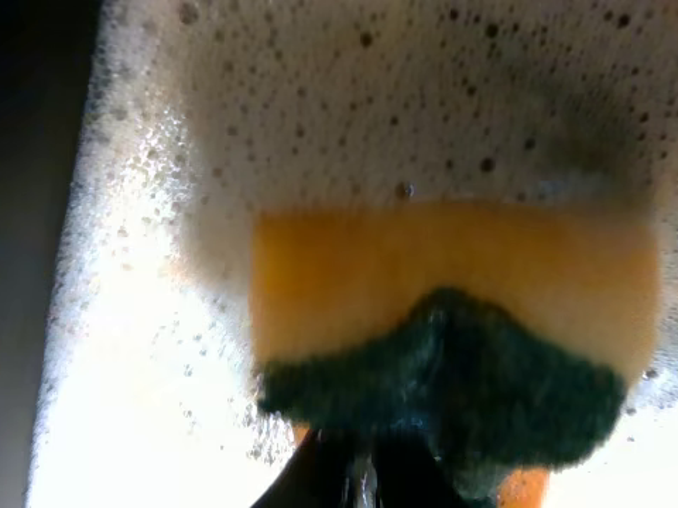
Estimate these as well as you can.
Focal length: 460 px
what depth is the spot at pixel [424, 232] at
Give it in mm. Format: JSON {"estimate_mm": 69}
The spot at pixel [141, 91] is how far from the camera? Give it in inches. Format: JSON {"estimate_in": 2.4}
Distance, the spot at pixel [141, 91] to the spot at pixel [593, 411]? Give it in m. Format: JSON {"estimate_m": 0.086}
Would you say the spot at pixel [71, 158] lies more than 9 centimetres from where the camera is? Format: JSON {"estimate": false}
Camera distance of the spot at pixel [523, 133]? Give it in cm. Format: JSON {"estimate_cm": 6.4}
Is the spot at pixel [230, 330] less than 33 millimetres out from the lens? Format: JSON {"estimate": false}
